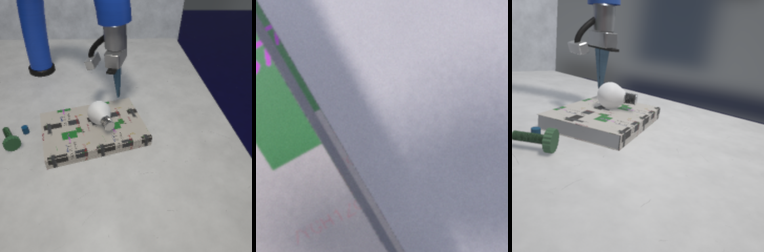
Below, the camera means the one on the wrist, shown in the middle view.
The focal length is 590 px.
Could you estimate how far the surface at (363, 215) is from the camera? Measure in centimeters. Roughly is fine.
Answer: Roughly 11 centimeters.
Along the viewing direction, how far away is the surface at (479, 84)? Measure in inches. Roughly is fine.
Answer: Close to 6 inches.
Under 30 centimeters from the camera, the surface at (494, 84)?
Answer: yes
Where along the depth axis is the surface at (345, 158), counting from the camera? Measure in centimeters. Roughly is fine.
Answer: Approximately 14 centimeters.
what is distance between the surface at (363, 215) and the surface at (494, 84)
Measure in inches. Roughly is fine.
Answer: ~2 inches
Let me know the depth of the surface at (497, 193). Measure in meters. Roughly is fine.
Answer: Close to 0.15 meters.
